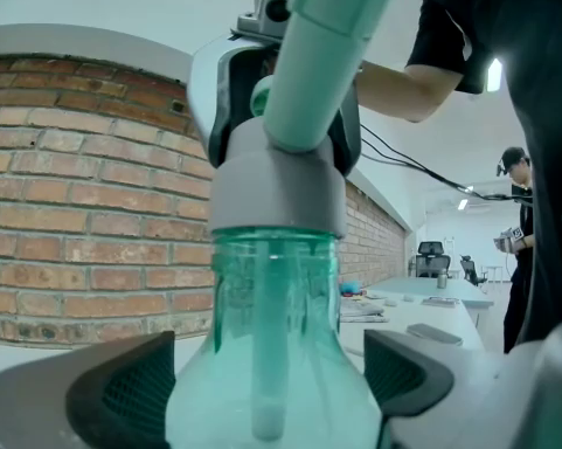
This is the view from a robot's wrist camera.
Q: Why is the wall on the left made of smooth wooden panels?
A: It isn't wooden; the wall on the left is made of bricks.
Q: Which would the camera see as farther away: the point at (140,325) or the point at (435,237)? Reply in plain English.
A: The point at (435,237), by depth.
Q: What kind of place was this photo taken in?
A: It was taken indoors, in a bright room with long white tables and office chairs.
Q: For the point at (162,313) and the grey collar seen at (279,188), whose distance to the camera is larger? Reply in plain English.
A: The farther one is the point at (162,313).
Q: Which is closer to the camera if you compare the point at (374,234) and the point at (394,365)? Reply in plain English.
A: That's the point at (394,365).
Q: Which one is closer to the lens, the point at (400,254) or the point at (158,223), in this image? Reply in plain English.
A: Closer: the point at (158,223)
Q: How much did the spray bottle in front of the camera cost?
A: The photo can't tell us that.
